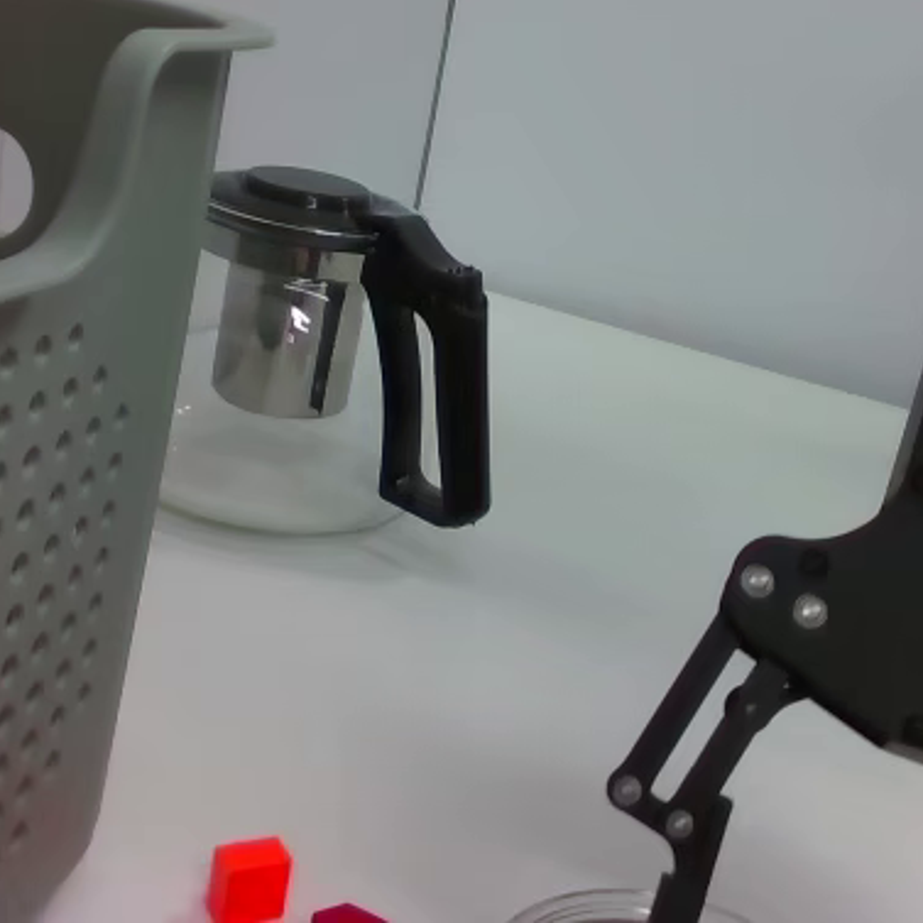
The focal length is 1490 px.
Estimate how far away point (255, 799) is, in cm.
38.8
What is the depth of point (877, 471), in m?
0.75
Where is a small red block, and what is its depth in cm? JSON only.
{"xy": [250, 880], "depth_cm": 33.7}
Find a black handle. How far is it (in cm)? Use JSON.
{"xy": [412, 280], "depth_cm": 51.1}
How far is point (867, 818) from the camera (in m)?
0.44
